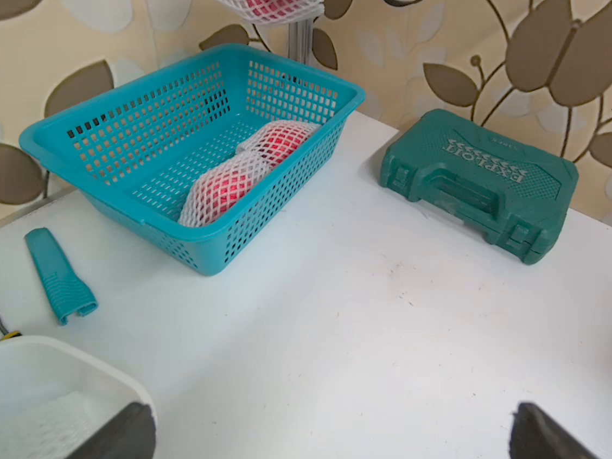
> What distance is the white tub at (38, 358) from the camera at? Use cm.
29.1 cm
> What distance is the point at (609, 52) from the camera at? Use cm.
45.9 cm
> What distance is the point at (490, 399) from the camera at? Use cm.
33.4 cm
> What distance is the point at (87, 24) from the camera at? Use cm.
45.5 cm
